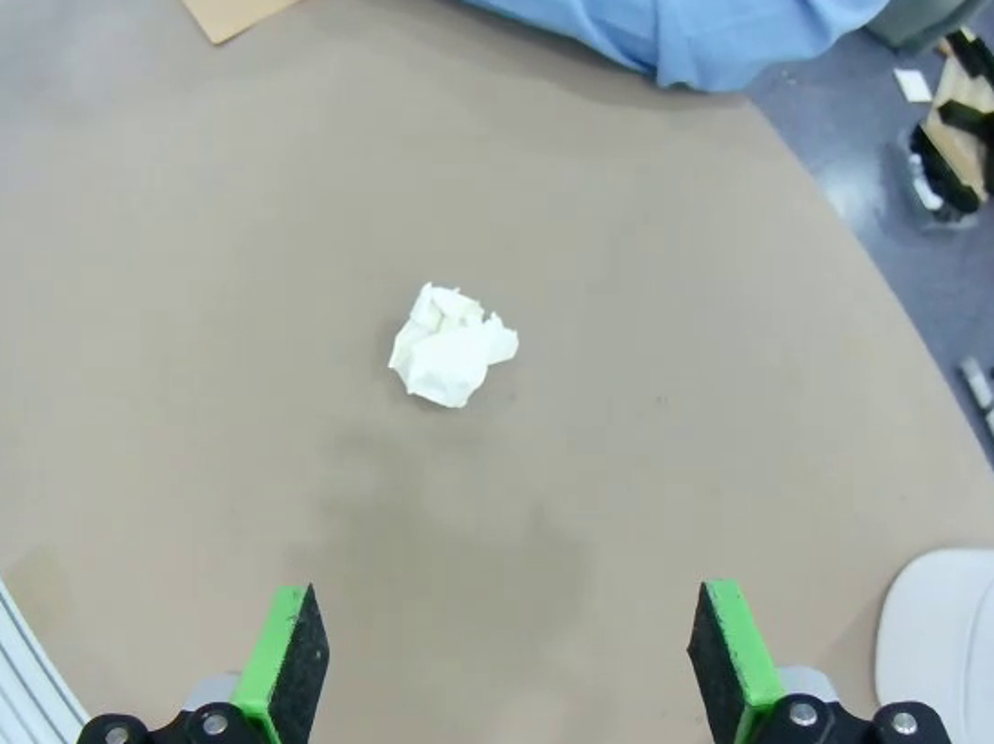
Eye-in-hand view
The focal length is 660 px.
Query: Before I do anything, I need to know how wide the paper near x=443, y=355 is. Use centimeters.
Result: 5.1 centimeters
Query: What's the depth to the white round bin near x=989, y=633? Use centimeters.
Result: 29.0 centimeters
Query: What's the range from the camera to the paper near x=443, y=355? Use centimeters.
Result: 34.2 centimeters
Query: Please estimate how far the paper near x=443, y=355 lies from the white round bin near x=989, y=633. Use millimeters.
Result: 345 millimeters
